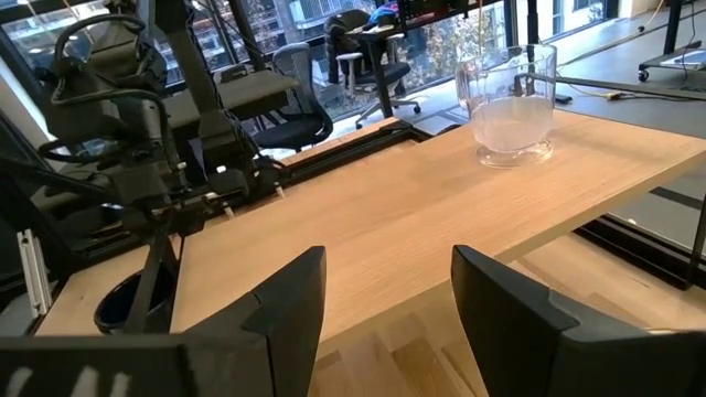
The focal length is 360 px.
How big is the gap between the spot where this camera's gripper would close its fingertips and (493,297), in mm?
36

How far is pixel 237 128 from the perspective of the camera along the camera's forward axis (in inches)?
26.82

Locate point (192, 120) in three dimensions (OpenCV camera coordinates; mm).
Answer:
(-442, -206, 937)

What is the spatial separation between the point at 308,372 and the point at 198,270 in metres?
0.240

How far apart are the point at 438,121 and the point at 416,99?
0.610 m

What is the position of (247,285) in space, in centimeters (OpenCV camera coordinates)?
(-8.1, 6.2, 25.6)

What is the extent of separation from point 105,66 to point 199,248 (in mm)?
207

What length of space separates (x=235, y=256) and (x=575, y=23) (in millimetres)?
4965

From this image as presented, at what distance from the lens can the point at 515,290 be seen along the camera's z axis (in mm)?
74

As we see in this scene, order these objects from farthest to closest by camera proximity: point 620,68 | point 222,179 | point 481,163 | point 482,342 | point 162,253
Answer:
point 620,68 → point 222,179 → point 481,163 → point 162,253 → point 482,342

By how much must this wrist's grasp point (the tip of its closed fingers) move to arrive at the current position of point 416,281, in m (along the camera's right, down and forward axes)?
(0.024, 0.032, 0.108)

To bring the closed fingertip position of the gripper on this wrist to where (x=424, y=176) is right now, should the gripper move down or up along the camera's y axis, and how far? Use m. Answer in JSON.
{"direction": "up", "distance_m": 0.039}

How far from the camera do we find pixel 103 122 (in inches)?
12.86

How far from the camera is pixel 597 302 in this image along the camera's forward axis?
33.8cm

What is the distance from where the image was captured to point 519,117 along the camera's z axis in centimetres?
28.3

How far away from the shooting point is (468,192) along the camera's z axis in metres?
0.288

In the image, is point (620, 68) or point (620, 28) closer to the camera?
point (620, 68)

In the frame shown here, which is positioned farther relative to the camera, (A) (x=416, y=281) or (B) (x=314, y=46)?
(B) (x=314, y=46)

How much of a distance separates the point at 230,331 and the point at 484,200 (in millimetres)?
243

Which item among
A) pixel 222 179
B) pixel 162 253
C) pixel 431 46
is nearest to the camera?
pixel 162 253

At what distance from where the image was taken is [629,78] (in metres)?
2.804

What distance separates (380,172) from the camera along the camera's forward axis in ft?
1.191

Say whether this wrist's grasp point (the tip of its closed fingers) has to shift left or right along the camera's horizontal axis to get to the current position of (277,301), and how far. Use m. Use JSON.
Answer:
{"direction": "left", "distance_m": 0.027}

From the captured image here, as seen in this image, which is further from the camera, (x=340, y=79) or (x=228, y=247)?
(x=340, y=79)

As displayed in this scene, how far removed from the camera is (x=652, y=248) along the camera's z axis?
35.3 cm

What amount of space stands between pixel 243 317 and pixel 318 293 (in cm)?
3.0

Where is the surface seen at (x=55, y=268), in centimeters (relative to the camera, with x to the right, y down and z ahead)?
(-56.0, 12.8, 65.0)
